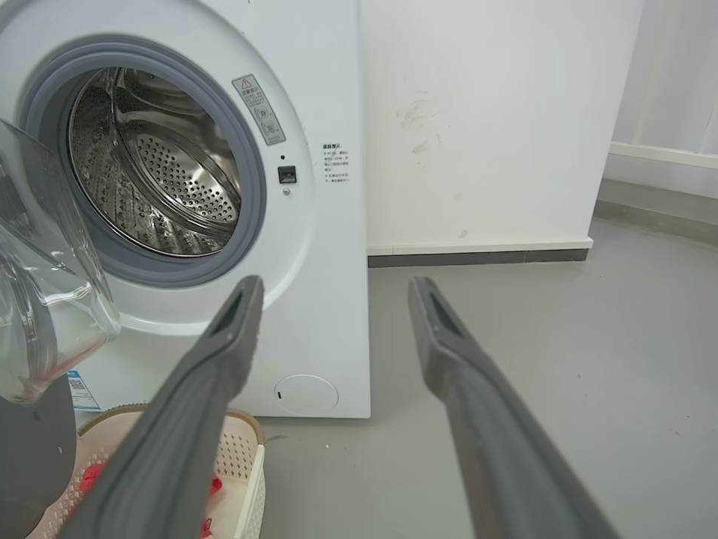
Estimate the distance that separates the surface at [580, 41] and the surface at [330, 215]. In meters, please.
About 0.850 meters, straight-line.
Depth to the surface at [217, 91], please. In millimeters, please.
The depth is 418 millimeters.
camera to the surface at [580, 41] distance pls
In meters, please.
I'd say 0.897 meters.
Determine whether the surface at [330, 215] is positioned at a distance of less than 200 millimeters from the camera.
no
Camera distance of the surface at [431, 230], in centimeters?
Close to 113.2 centimeters.
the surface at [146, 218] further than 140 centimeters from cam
no
